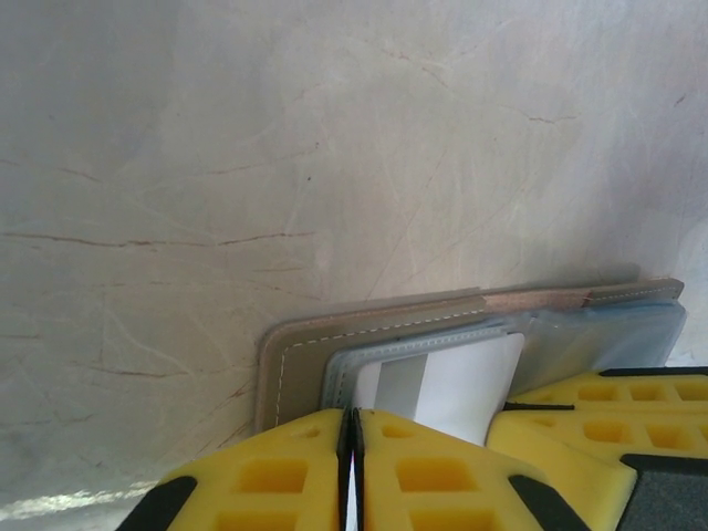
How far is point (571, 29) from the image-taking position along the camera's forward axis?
0.301 ft

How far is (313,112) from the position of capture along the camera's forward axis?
0.229ft

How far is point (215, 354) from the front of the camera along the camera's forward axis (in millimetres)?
78

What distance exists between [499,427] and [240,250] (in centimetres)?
9.2

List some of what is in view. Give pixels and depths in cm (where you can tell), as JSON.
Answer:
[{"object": "white card", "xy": [459, 382], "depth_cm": 11.0}, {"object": "clear sleeve", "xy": [597, 337]}]

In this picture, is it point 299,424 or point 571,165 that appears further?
point 571,165

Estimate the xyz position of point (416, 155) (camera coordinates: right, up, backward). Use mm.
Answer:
(13, 21, -84)

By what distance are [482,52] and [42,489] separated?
0.359ft

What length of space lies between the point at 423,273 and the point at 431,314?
0.034 feet

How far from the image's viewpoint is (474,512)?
0.183 feet

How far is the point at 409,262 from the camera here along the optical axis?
0.308ft

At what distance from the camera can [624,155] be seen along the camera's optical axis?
0.121 metres

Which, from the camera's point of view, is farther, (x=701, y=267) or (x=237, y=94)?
(x=701, y=267)

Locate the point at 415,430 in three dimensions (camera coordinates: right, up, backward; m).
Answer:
(0.012, -0.029, -0.077)

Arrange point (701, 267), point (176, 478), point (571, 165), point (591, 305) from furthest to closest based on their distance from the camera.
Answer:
point (701, 267) → point (591, 305) → point (571, 165) → point (176, 478)

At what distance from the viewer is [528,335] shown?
12.1 cm

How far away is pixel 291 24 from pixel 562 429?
0.109m

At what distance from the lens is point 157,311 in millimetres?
69
